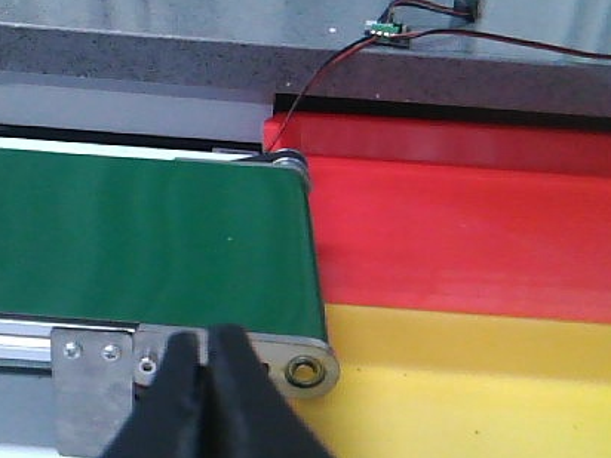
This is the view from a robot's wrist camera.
### Horizontal and vertical move so the jaws point at the yellow tray @ (519, 437)?
A) left 14 centimeters, down 15 centimeters B) right 14 centimeters, down 15 centimeters C) left 14 centimeters, up 15 centimeters D) right 14 centimeters, up 15 centimeters
B)

### How far are you from the red tray @ (439, 215)? Measure from the fingertips.
A) 22 centimeters B) 43 centimeters C) 12 centimeters D) 83 centimeters
B)

### How far forward until the jaws are level with the yellow tray @ (519, 437)?
A) 30 centimeters B) 10 centimeters C) 18 centimeters
C)

